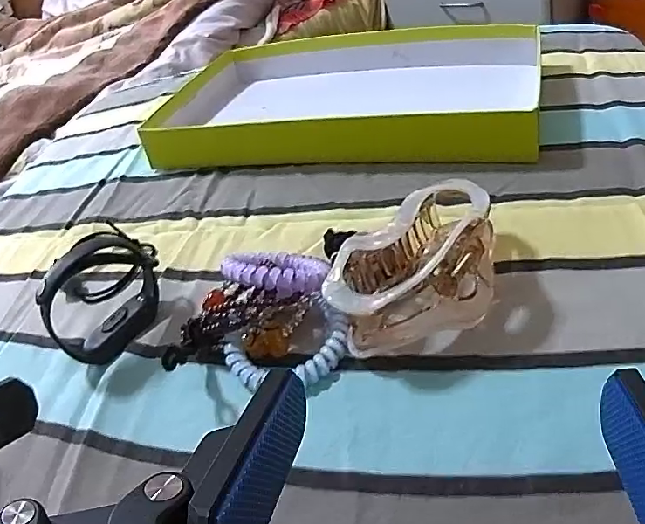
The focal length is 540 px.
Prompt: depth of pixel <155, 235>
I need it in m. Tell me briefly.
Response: Looking through the camera, pixel <155, 235> is about 0.322 metres away.

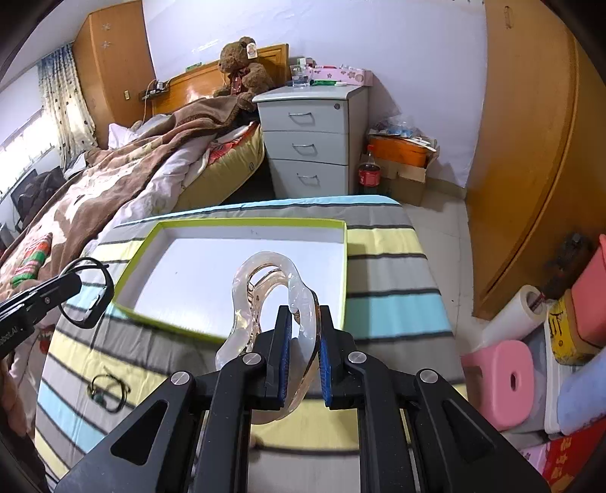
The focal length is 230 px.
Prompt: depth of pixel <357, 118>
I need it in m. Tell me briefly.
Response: Looking through the camera, pixel <357, 118> is about 0.858 metres away.

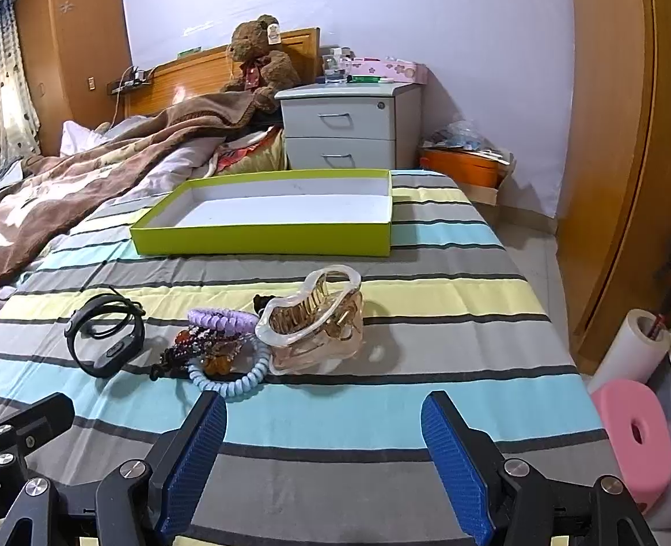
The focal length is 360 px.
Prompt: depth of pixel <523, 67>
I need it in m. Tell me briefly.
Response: Looking through the camera, pixel <523, 67> is about 1.073 metres away.

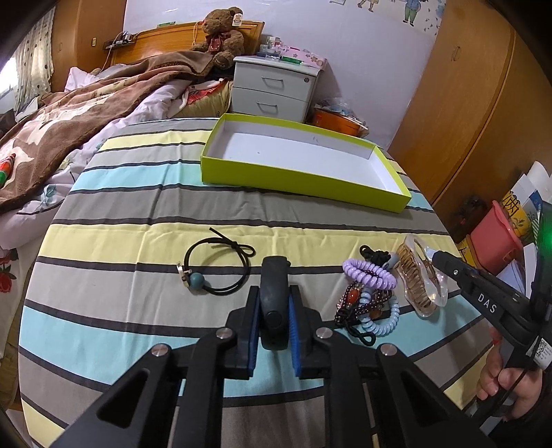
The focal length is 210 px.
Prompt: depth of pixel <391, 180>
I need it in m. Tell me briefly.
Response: Looking through the camera, pixel <391, 180> is about 0.292 metres away.

